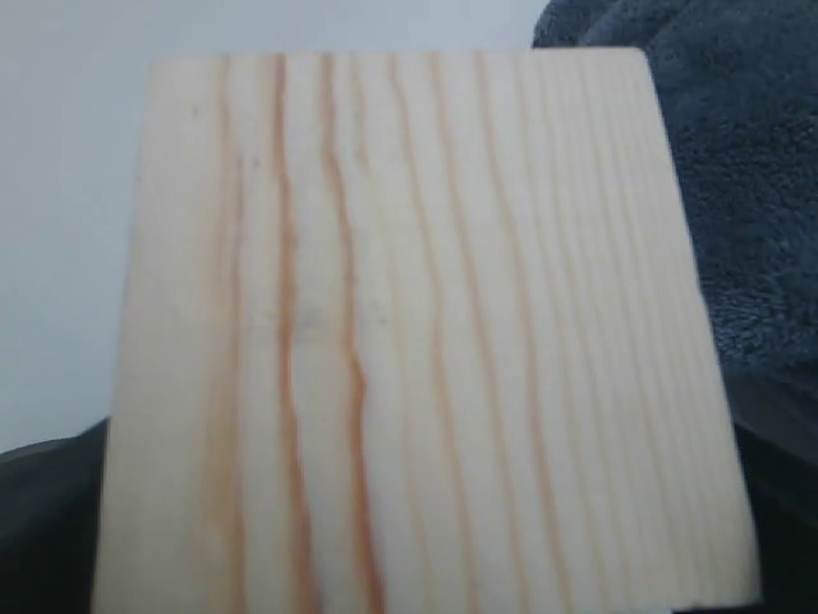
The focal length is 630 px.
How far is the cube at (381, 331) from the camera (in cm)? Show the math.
Actual size ≈ 6.7 cm
Opposite edges: (122, 331), (711, 331)
Apparent size = 711 − 122 = 589 px
Depth = focal length × actual size / apparent size = 630 × 6.7 / 589 = 7.2 cm
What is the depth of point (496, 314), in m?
0.072
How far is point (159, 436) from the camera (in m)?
0.066
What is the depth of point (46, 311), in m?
0.270
